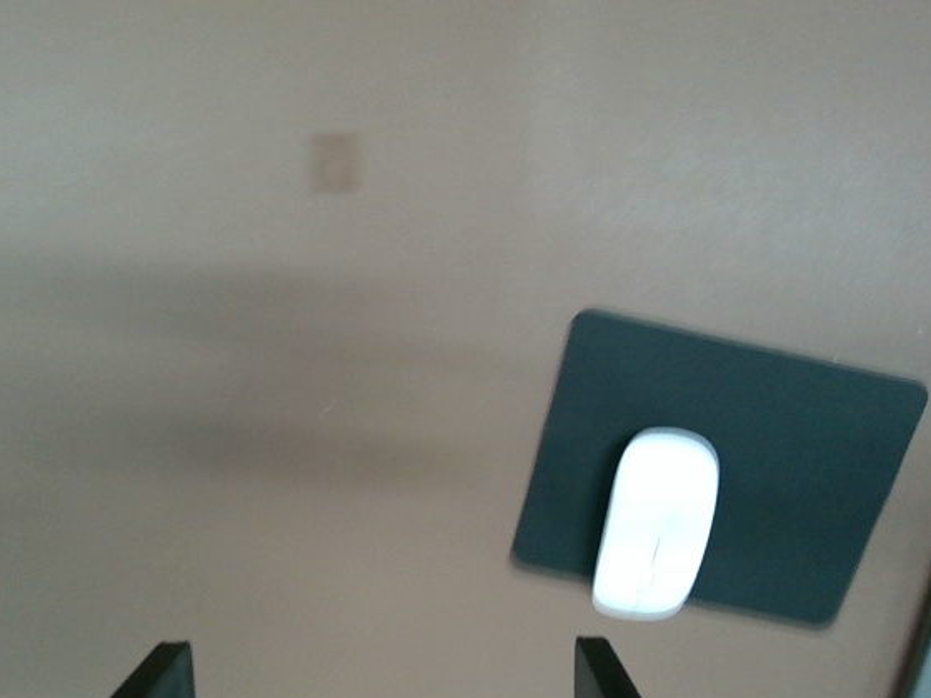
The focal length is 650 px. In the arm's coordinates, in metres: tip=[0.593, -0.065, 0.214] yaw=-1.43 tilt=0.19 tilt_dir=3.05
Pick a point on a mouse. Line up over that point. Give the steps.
Mouse: at (665, 490)
Going straight down, the gripper lands at: (425, 415)
Offset right in the picture ≈ 0.134 m
Offset up in the picture ≈ -0.040 m
Picture right, in the arm's axes = (cos(yaw), sin(yaw)) = (cos(-1.43), sin(-1.43)) = (0.140, -0.990)
Picture up, in the arm's axes = (-sin(yaw), cos(yaw)) = (0.990, 0.140)
Move = offset right × picture right + offset up × picture up = 0.134 × (0.140, -0.990) + (-0.040) × (0.990, 0.140) = (-0.021, -0.138) m
New position = tip + move = (0.593, -0.065) + (-0.021, -0.138) = (0.572, -0.203) m
Length of the move = √((-0.021)² + (-0.138)²) = 0.140 m
Lined up already (within 0.02 m)? 0.140 ≥ 0.02, so no
